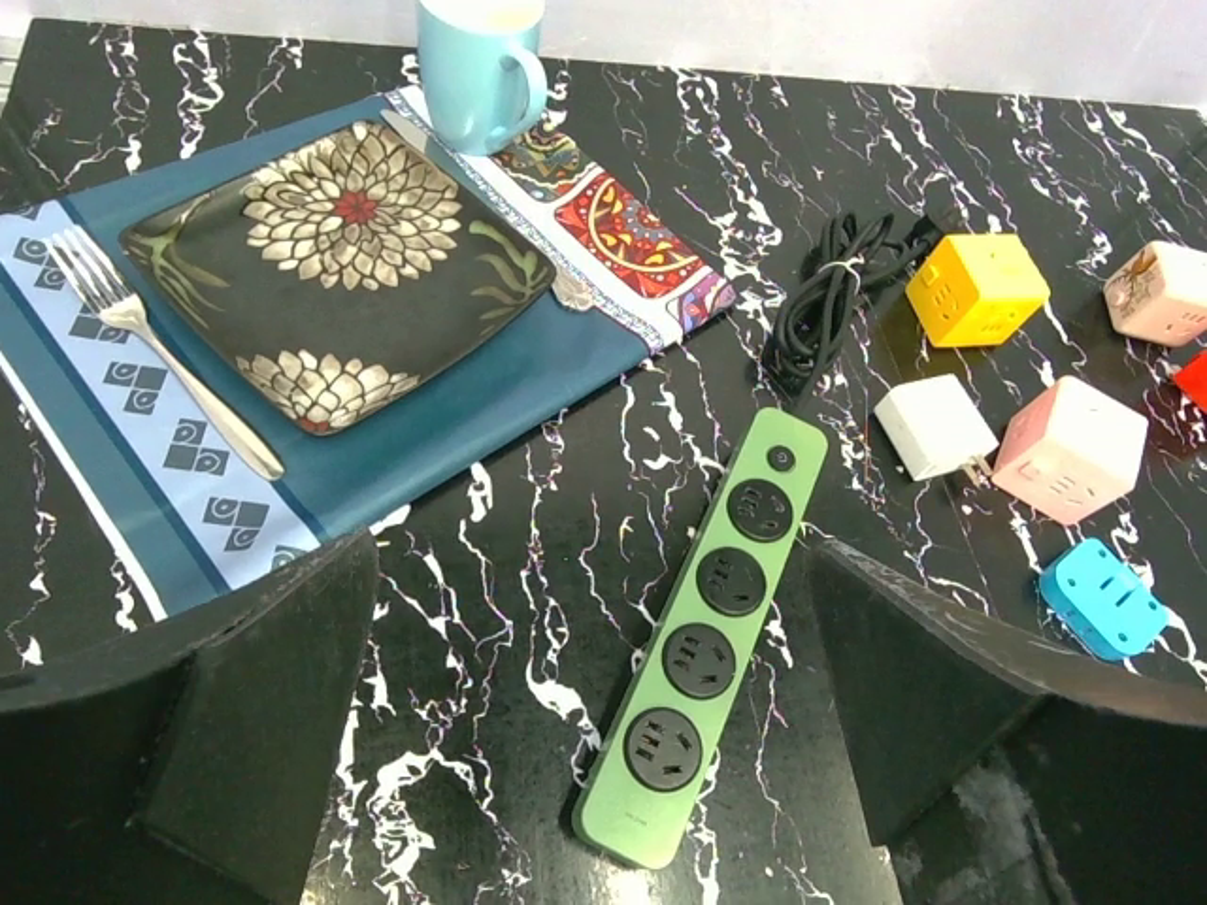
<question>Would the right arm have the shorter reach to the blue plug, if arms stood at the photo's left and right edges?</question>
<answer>yes</answer>
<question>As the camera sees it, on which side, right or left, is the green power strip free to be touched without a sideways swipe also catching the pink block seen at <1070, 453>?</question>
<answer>left</answer>
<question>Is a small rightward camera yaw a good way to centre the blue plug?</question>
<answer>yes</answer>
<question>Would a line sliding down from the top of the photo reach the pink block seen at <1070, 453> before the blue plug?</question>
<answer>yes</answer>
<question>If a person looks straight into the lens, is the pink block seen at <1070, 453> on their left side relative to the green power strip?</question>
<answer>yes</answer>
